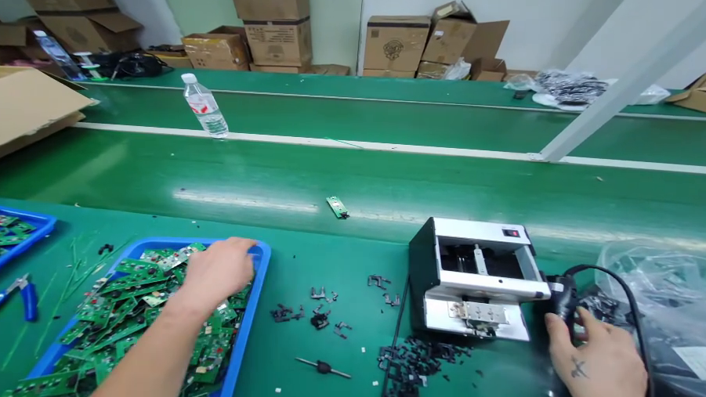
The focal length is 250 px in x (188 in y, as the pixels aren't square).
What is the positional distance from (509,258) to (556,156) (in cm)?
57.2

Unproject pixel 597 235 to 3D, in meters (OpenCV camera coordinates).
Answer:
(0.527, 0.107, 0.577)

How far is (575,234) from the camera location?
0.575m

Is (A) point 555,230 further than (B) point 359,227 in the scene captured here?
Yes

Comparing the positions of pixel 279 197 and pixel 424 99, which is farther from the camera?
pixel 424 99

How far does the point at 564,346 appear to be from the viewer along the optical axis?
0.329 meters

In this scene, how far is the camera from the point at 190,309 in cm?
25.0

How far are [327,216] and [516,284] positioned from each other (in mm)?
355

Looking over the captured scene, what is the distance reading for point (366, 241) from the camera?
0.499 meters

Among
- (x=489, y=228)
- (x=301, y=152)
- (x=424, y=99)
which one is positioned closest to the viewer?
(x=489, y=228)

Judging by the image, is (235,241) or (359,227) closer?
(235,241)

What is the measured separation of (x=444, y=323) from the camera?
328 millimetres

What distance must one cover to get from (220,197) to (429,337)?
561 mm

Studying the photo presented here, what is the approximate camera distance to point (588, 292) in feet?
1.460

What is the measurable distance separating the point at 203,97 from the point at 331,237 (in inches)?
24.45

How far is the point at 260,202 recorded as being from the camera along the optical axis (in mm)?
563

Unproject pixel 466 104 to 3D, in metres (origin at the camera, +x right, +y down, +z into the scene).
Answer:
(0.498, -0.551, 1.153)

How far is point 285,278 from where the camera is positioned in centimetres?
43.0

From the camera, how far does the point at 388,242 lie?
50.1 centimetres

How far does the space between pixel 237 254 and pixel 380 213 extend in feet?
1.080

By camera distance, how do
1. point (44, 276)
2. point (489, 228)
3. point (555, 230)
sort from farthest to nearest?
point (555, 230), point (44, 276), point (489, 228)

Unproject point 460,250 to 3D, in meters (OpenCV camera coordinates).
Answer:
(0.165, 0.109, 0.397)

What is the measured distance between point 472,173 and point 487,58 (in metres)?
2.648
